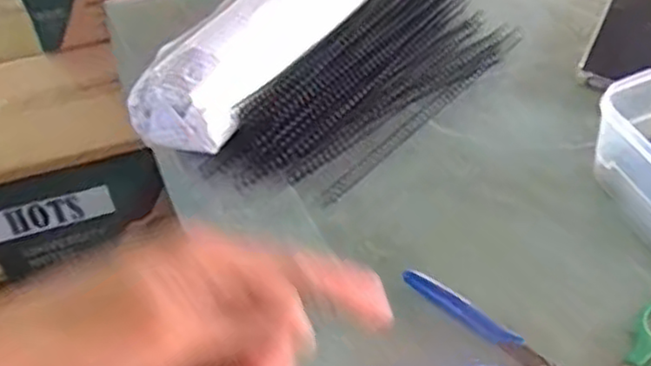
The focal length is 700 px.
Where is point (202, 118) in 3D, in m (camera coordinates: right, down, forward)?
(-0.087, -0.045, 0.527)

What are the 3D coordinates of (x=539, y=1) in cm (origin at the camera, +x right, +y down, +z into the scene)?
(21.5, -17.9, 70.9)

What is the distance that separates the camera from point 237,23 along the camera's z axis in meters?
0.579

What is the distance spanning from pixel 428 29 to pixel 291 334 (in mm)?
453

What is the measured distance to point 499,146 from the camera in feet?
1.872

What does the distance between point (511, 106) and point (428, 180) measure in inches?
4.88

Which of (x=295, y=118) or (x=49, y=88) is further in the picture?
(x=49, y=88)

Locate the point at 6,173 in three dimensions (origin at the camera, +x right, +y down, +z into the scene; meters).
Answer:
(-0.516, -0.010, 1.198)

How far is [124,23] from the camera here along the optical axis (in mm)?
731

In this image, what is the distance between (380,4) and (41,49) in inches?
38.48

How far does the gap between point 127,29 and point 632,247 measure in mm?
520

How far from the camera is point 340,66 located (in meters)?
0.600

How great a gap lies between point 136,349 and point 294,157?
0.297 m

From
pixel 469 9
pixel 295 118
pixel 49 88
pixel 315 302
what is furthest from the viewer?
pixel 49 88

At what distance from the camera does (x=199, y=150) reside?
55.6 centimetres

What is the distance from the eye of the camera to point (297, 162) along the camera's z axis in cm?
54.6

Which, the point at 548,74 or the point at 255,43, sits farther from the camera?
the point at 548,74

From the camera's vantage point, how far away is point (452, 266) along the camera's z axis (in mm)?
487

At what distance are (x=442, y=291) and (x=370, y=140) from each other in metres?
0.162

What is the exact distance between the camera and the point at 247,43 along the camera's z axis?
0.570 meters

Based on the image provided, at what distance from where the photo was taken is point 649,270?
484 millimetres

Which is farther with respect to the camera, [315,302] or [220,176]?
[220,176]

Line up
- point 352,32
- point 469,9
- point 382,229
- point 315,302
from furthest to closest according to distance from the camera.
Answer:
point 469,9, point 352,32, point 382,229, point 315,302
